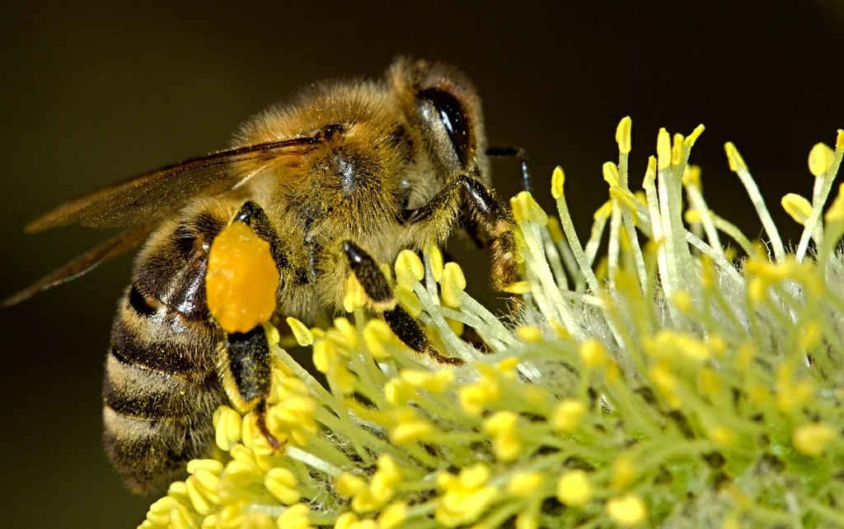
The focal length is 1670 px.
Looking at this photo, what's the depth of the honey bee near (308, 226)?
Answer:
~1.6in
